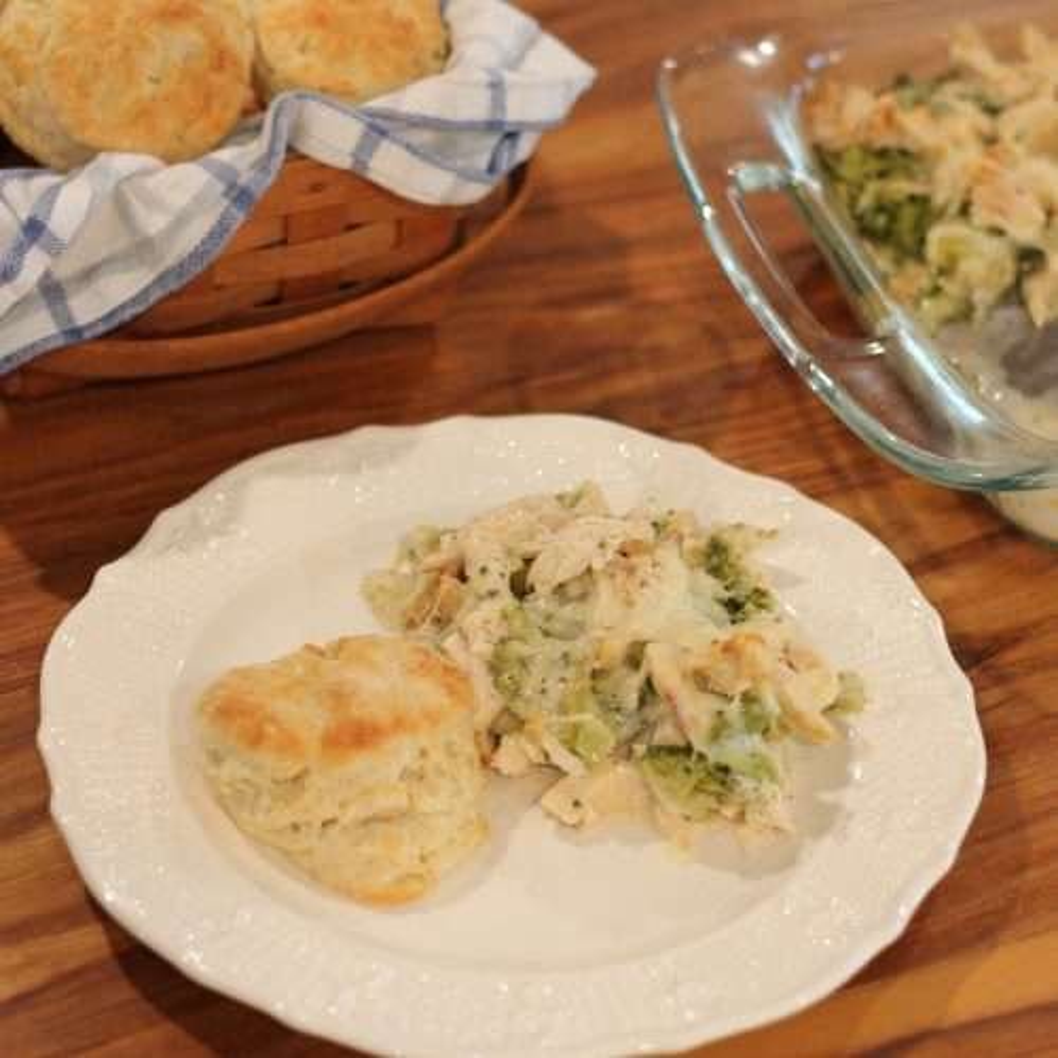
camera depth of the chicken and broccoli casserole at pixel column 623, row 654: 730 mm
